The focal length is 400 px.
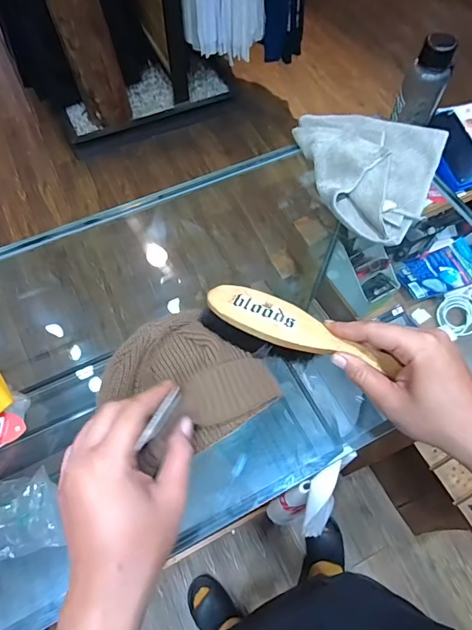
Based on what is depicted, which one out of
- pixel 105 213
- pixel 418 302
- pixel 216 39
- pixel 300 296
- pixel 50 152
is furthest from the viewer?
pixel 50 152

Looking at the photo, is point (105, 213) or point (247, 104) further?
point (247, 104)

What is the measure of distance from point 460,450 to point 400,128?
455mm

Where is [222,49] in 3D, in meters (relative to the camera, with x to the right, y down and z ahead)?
(-0.070, -1.387, 2.214)

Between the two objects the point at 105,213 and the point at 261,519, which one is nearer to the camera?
the point at 105,213

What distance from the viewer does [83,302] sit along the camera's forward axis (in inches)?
75.08

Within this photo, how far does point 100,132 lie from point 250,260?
120.5 centimetres

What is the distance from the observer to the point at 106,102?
2.26 meters

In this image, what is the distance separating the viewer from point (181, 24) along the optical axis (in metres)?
2.26

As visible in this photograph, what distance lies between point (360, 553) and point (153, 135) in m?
2.41

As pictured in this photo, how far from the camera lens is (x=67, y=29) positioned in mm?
1953

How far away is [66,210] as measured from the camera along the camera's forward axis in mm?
2178

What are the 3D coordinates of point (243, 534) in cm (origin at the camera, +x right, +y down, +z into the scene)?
(2.8, 80.6, 142.5)

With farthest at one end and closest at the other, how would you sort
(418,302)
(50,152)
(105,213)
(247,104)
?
(247,104), (50,152), (418,302), (105,213)

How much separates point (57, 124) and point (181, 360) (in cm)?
262.8

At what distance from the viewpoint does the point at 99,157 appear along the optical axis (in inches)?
94.55

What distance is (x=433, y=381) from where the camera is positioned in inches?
13.16

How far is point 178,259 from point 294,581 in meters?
1.61

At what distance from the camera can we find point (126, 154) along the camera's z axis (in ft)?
7.94

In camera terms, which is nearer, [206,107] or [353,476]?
[353,476]

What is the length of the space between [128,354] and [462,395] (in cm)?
30.2

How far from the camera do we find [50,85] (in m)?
2.25

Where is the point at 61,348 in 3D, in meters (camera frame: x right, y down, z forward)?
(-0.778, 0.153, 1.797)
